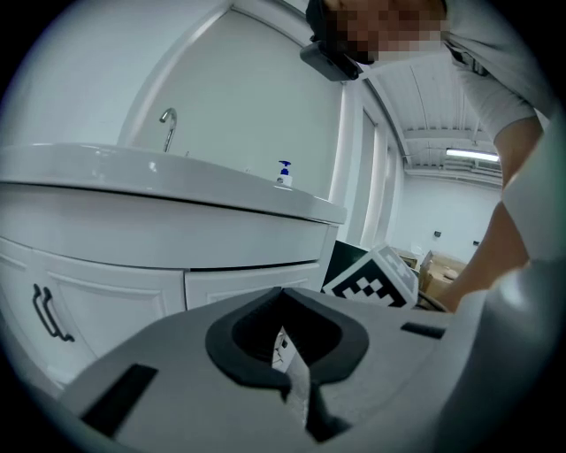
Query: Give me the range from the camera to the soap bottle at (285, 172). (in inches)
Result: Around 19.1 inches.
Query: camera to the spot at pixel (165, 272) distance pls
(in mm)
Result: 142 millimetres, roughly.
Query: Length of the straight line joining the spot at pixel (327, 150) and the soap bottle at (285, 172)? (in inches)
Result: Close to 39.9 inches.
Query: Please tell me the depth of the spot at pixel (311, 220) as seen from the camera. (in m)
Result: 0.277 metres, roughly.
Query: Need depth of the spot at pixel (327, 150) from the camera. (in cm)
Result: Approximately 120.8 centimetres.
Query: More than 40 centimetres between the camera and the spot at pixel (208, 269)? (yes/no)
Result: No.
